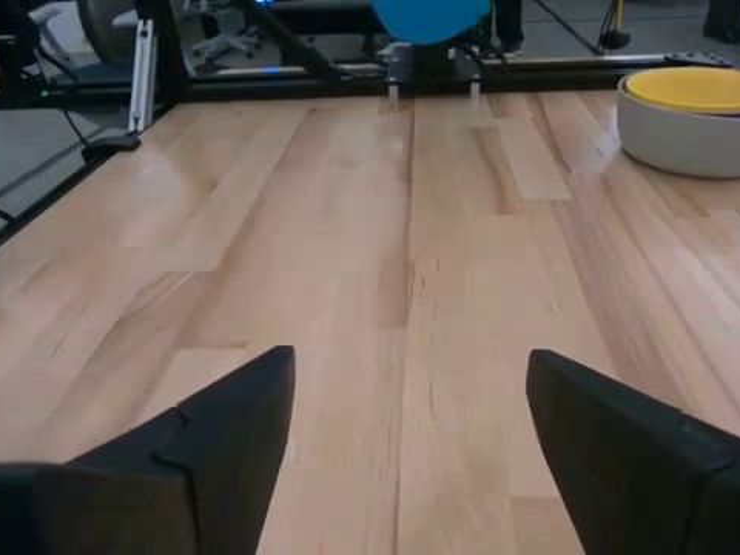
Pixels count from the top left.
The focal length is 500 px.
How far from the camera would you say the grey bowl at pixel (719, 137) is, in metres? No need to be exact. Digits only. 0.40
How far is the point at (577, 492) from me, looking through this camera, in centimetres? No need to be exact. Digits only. 9
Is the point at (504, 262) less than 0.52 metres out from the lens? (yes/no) Yes.
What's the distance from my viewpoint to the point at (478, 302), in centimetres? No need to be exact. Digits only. 32
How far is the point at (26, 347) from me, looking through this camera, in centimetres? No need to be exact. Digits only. 31
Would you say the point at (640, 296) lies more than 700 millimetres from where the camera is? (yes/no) No.
